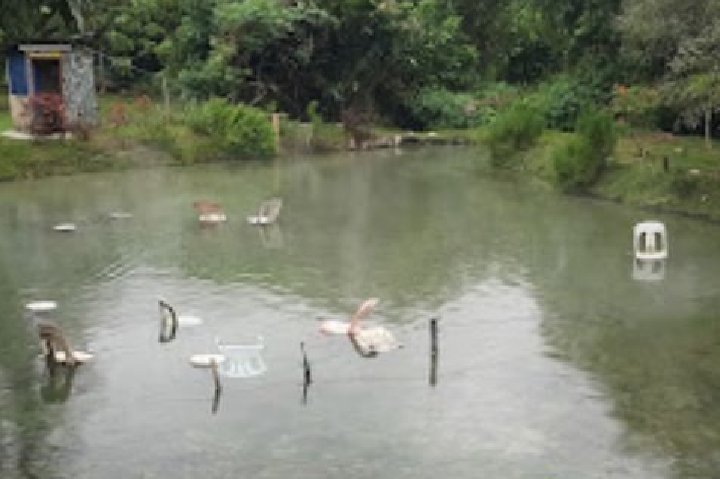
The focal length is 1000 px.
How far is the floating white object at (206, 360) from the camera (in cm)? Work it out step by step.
Opposite edges: (188, 359), (225, 359)
Actual size ~ 32.7 cm
Size in pixels = 225 - 188 = 37 px
Distance = focal length * actual size / size in pixels = 1000 * 32.7 / 37 = 883.8 cm
